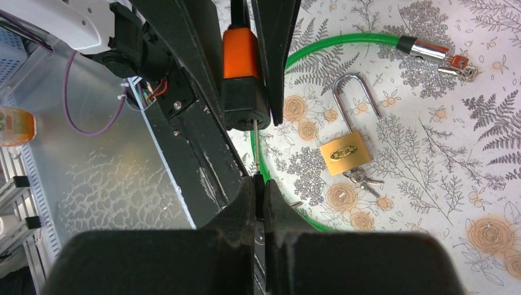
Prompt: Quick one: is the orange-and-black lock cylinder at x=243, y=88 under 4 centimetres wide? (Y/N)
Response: Y

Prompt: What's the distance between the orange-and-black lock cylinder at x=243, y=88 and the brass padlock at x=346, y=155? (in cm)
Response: ~26.6 centimetres

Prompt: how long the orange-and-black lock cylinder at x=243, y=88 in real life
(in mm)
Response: 52 millimetres.

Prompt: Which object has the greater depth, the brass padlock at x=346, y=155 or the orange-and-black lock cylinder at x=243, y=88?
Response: The brass padlock, by depth.

